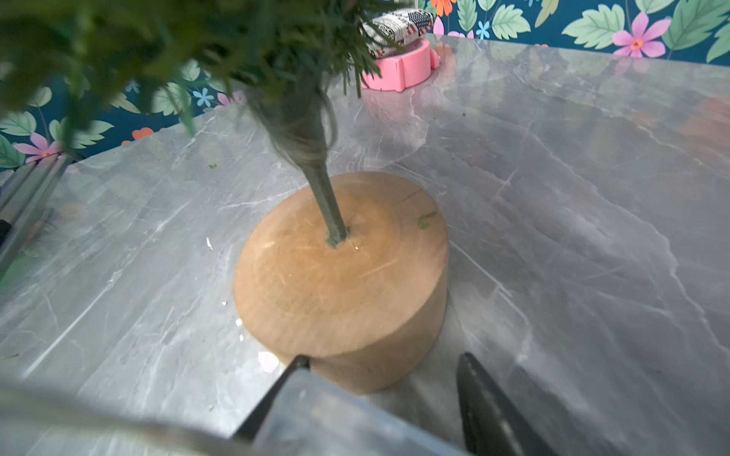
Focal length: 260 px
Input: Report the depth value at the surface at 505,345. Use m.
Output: 0.130 metres
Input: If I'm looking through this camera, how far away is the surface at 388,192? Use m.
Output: 0.151 metres
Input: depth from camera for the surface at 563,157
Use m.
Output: 0.223 metres
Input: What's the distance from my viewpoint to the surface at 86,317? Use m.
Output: 0.187 metres
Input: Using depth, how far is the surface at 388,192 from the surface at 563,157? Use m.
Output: 0.175 metres
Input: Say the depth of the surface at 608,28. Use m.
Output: 0.349 metres
